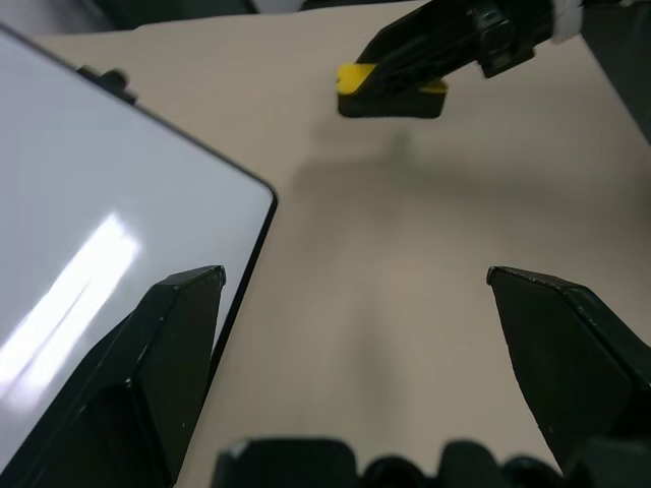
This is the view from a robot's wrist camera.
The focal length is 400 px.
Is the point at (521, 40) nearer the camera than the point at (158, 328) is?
No.
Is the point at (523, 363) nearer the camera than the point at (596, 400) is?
No.
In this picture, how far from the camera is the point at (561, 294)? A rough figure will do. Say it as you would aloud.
Seven centimetres.
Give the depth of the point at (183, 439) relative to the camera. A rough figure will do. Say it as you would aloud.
Seven centimetres.
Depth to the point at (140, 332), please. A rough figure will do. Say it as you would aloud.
Six centimetres.
